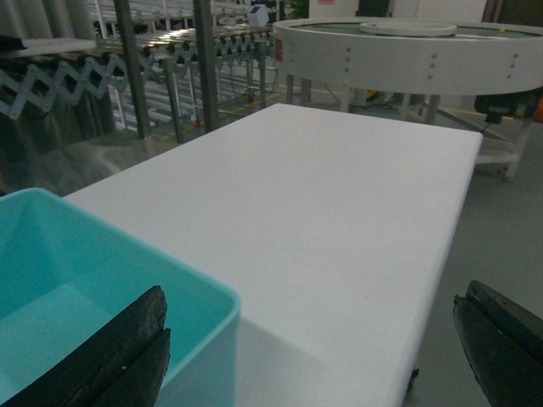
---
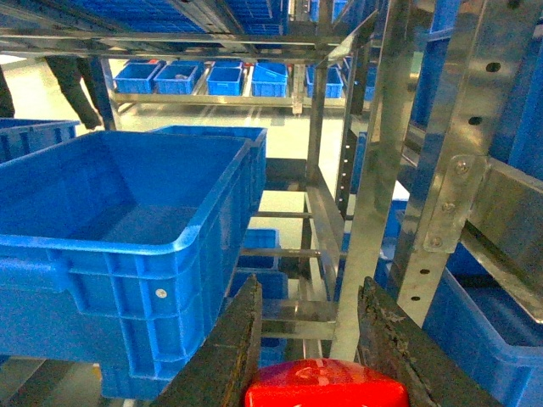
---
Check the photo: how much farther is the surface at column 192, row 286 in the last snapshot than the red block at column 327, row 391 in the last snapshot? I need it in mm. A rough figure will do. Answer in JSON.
{"estimate_mm": 268}
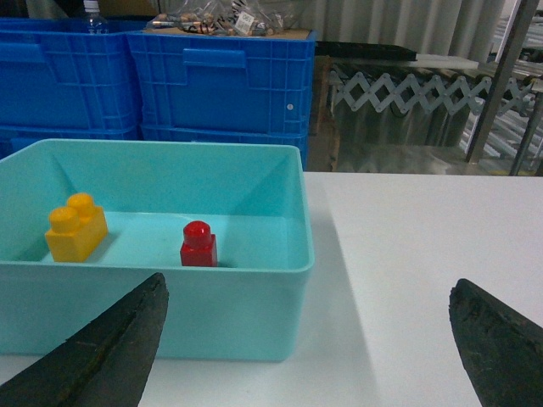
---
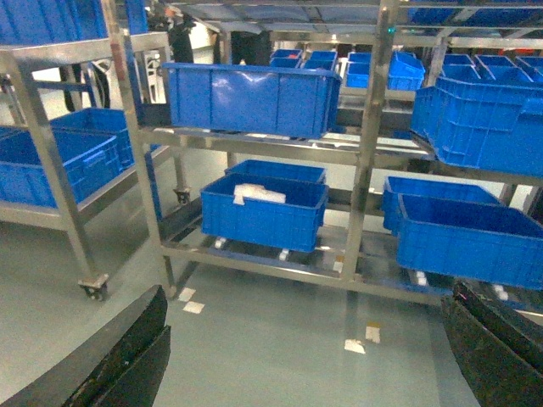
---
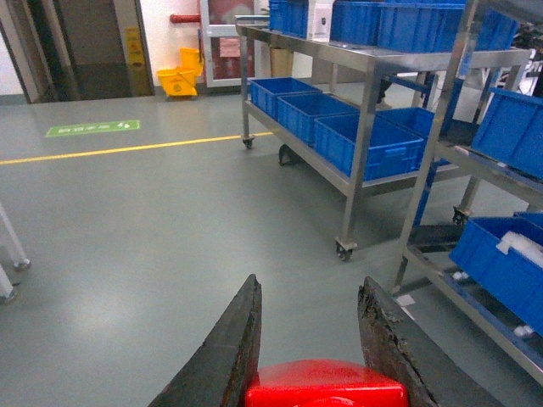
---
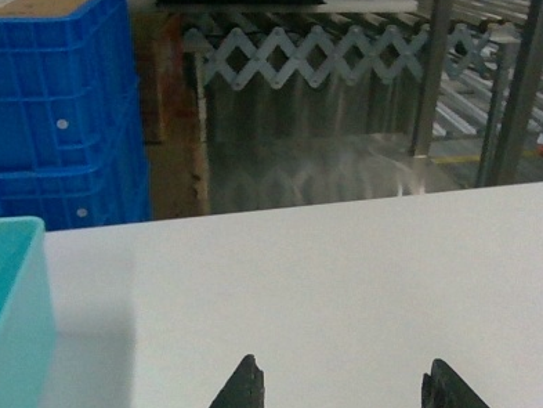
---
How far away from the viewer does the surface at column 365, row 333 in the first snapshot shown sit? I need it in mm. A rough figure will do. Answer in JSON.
{"estimate_mm": 301}
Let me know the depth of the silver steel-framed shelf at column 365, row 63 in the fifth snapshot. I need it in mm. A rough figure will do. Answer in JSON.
{"estimate_mm": 1190}
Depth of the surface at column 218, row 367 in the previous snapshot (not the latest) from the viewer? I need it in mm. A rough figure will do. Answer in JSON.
{"estimate_mm": 65}
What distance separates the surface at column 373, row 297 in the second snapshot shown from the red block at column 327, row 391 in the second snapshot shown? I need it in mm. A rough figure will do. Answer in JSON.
{"estimate_mm": 28}
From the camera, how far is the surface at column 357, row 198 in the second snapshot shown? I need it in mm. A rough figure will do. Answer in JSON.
{"estimate_mm": 354}
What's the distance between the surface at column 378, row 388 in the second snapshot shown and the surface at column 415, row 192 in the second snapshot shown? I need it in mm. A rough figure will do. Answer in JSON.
{"estimate_mm": 375}
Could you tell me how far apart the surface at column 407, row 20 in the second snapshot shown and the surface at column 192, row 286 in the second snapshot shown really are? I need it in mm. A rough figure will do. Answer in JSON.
{"estimate_mm": 301}
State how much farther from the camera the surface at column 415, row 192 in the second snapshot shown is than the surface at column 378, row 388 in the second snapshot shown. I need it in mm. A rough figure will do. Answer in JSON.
{"estimate_mm": 339}
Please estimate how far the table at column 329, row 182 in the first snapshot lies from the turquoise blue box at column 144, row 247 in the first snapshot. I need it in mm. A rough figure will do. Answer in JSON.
{"estimate_mm": 372}
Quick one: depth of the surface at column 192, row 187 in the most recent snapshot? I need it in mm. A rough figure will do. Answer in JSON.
{"estimate_mm": 1107}
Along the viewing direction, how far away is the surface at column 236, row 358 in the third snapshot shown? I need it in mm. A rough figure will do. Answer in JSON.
{"estimate_mm": 265}
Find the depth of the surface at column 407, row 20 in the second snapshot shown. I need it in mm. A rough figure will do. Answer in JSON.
{"estimate_mm": 269}
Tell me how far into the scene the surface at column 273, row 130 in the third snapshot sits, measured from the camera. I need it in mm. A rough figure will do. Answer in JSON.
{"estimate_mm": 617}
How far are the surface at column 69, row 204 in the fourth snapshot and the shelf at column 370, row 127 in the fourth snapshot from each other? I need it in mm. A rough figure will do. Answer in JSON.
{"estimate_mm": 959}
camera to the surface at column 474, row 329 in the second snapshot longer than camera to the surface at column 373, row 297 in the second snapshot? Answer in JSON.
{"estimate": true}
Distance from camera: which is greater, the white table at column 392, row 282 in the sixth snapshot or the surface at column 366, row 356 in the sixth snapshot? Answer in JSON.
{"estimate": "white table at column 392, row 282 in the sixth snapshot"}
